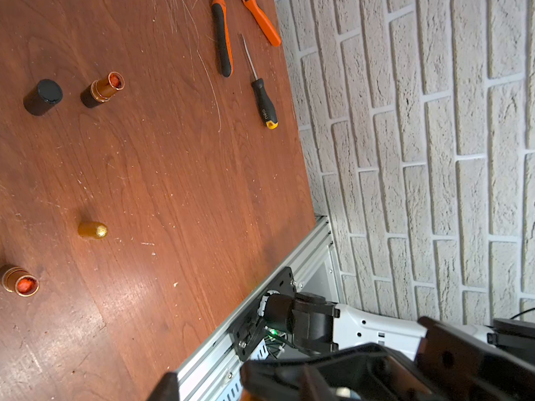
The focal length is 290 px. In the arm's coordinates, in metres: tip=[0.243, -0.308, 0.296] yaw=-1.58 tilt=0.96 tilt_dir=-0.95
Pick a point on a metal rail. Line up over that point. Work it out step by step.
Metal rail: pixel (207, 392)
Spot straight below the gripper: (35, 286)
Error right in the image ≈ 0.242 m
Error up in the image ≈ -0.198 m
Image right, in the arm's axes = (cos(yaw), sin(yaw)) = (cos(-1.58), sin(-1.58)) = (-0.009, -1.000)
Image up, in the arm's axes = (-sin(yaw), cos(yaw)) = (1.000, -0.009)
Move = error right × image right + error up × image up = 0.242 × (-0.009, -1.000) + (-0.198) × (1.000, -0.009) = (-0.200, -0.240) m
Goal = tip + move = (0.243, -0.308) + (-0.200, -0.240) = (0.043, -0.548) m
Distance to move = √((-0.200)² + (-0.240)²) = 0.312 m
Lined up before moving (within 0.02 m)? 0.312 ≥ 0.02, so no
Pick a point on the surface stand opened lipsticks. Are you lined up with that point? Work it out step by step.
Surface stand opened lipsticks: pixel (17, 280)
Spot straight below the gripper: (35, 286)
Error right in the image ≈ -0.011 m
Error up in the image ≈ 0.006 m
Image right, in the arm's axes = (cos(yaw), sin(yaw)) = (cos(-1.58), sin(-1.58)) = (-0.009, -1.000)
Image up, in the arm's axes = (-sin(yaw), cos(yaw)) = (1.000, -0.009)
Move = error right × image right + error up × image up = -0.011 × (-0.009, -1.000) + 0.006 × (1.000, -0.009) = (0.006, 0.011) m
Goal = tip + move = (0.243, -0.308) + (0.006, 0.011) = (0.249, -0.297) m
Distance to move = √(0.006² + 0.011²) = 0.013 m
Lined up (within 0.02 m)? 0.013 < 0.02, so yes
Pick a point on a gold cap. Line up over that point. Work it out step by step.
Gold cap: pixel (93, 230)
Spot straight below the gripper: (35, 286)
Error right in the image ≈ 0.057 m
Error up in the image ≈ 0.043 m
Image right, in the arm's axes = (cos(yaw), sin(yaw)) = (cos(-1.58), sin(-1.58)) = (-0.009, -1.000)
Image up, in the arm's axes = (-sin(yaw), cos(yaw)) = (1.000, -0.009)
Move = error right × image right + error up × image up = 0.057 × (-0.009, -1.000) + 0.043 × (1.000, -0.009) = (0.042, -0.057) m
Goal = tip + move = (0.243, -0.308) + (0.042, -0.057) = (0.285, -0.365) m
Distance to move = √(0.042² + (-0.057)²) = 0.071 m
Lined up before moving (within 0.02 m)? 0.071 ≥ 0.02, so no
